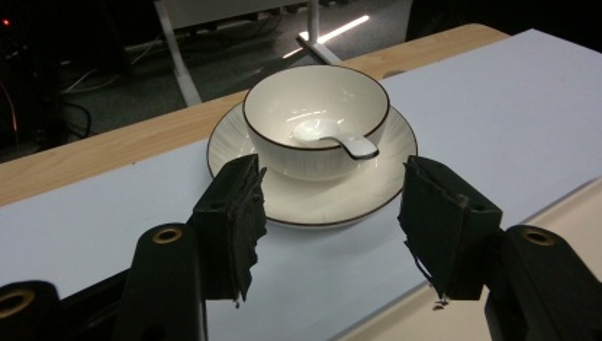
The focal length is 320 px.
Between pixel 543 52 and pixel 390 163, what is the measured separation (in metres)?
0.349

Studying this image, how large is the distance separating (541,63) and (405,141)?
11.66 inches

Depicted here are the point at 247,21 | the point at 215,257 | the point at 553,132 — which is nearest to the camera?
the point at 215,257

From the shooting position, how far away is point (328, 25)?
79.24 inches

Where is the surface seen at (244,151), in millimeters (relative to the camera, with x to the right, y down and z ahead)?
(-52, -17, 294)

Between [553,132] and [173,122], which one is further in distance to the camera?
[173,122]

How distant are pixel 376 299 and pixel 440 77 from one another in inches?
12.07

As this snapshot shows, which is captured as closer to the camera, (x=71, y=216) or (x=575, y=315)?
(x=575, y=315)

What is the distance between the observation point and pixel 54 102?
54.31 inches

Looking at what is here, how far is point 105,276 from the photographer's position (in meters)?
0.228

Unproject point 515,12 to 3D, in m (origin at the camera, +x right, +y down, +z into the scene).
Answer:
(0.724, -0.533, 1.046)

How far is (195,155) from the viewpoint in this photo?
0.313m

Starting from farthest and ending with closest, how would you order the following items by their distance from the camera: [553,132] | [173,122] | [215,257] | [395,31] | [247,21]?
[247,21] > [395,31] > [173,122] > [553,132] > [215,257]

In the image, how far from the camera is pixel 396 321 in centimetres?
19.5

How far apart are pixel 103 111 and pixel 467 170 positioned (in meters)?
1.642

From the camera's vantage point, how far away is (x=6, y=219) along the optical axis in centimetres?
26.6

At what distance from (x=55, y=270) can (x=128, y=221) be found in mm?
58

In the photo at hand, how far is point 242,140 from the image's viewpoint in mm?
298

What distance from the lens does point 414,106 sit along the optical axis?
0.358 metres

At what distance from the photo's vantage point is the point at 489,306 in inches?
2.85

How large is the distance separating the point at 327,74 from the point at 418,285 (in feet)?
0.619

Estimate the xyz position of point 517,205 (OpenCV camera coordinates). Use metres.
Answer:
(0.181, 0.029, 0.260)

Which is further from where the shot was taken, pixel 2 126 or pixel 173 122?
pixel 2 126
